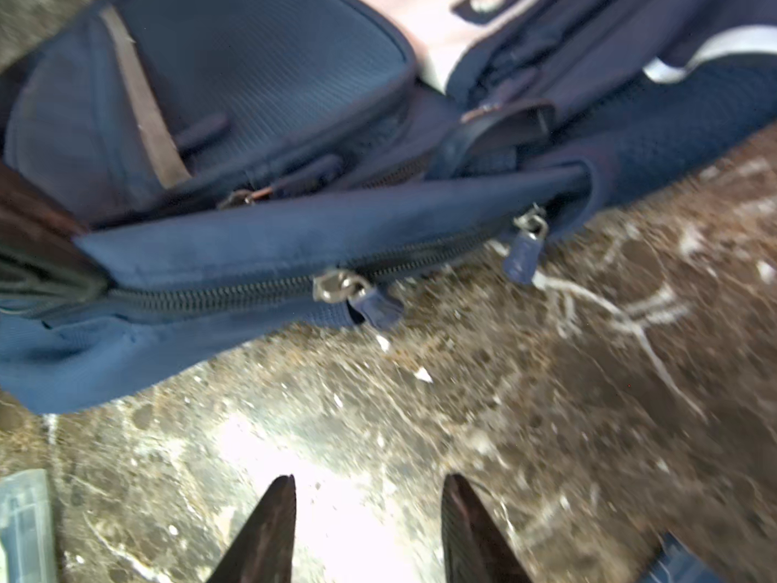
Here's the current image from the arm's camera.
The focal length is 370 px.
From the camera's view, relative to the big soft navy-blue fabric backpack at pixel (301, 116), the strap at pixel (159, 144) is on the left.
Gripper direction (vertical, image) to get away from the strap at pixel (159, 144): down.
